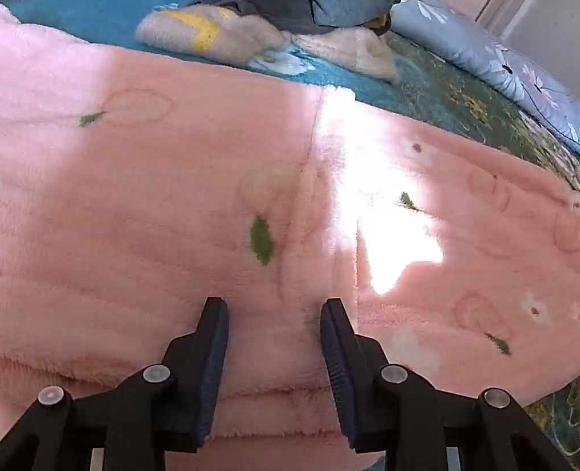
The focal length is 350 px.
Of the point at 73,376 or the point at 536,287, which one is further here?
the point at 536,287

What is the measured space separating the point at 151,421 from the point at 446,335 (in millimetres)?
137

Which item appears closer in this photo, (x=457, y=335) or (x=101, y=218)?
(x=101, y=218)

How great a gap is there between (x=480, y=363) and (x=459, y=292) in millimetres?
46

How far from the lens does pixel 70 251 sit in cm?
10.8

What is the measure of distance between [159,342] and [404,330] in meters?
0.10

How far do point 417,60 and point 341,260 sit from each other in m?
0.51

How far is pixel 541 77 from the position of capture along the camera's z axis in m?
0.78

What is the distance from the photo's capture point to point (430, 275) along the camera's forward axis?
0.594 feet

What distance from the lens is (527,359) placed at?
6.09 inches

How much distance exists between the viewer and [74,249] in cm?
11.0

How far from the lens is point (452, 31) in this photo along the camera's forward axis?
1.942ft

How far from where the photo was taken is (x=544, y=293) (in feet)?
0.66

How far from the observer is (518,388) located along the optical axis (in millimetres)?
140

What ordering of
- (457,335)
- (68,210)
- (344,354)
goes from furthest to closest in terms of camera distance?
(457,335) → (68,210) → (344,354)

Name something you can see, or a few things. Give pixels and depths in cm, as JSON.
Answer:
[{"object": "fluffy pink garment", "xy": [136, 215], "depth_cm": 12.6}]

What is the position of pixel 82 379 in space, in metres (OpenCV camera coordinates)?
(-0.065, 0.047, 0.091)

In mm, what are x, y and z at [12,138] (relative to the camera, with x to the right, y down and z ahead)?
(-127, -44, 120)
